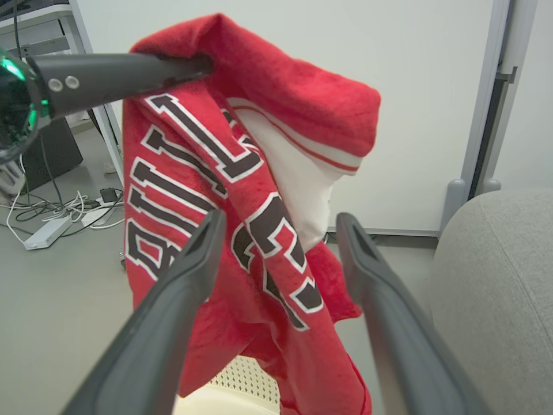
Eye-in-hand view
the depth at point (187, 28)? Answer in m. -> 0.116m
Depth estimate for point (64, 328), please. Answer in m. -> 0.733m
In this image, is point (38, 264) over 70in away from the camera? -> No
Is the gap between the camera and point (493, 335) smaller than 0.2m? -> No
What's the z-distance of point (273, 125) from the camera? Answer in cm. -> 13.2cm
